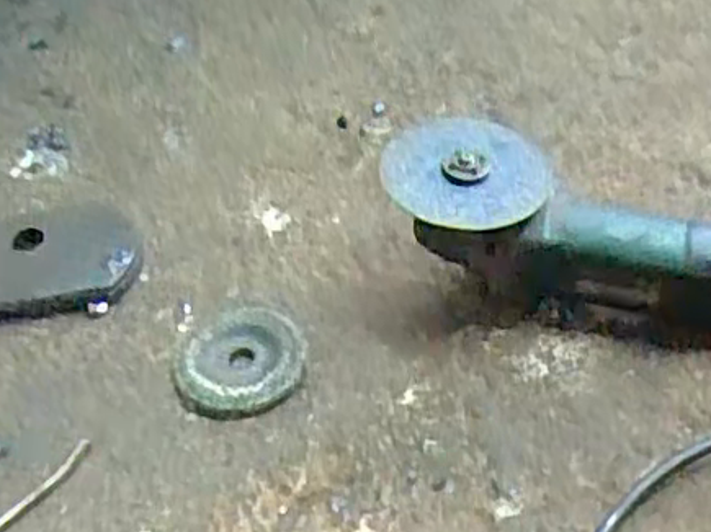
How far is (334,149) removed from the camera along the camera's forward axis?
783 millimetres

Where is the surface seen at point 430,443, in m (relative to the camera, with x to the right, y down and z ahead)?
(0.045, 0.105, 0.601)

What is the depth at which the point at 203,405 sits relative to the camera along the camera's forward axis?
0.607 m

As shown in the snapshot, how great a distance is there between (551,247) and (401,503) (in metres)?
0.173

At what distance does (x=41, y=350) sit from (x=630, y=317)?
36.7 centimetres

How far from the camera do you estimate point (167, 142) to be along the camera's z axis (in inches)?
31.20

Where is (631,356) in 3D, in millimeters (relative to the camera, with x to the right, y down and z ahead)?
(175, 57, 633)

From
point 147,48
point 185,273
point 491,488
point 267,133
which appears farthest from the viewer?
point 147,48

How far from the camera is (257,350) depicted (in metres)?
0.633

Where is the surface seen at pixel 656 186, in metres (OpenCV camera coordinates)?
(0.224, -0.059, 0.744)

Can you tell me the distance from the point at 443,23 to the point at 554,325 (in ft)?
1.117

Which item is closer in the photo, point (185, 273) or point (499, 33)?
point (185, 273)

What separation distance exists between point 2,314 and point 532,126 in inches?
16.29

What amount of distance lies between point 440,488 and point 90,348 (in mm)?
234

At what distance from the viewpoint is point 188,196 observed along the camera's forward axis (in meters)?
0.736

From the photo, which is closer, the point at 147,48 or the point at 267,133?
the point at 267,133

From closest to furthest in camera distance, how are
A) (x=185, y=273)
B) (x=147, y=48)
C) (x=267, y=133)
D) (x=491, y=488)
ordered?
(x=491, y=488)
(x=185, y=273)
(x=267, y=133)
(x=147, y=48)

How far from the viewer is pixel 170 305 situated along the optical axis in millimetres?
671

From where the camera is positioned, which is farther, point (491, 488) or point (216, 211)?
point (216, 211)

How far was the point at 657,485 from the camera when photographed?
55.2 cm

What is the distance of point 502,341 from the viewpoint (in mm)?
641

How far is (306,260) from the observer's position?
0.698m

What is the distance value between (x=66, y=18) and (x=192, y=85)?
0.443ft
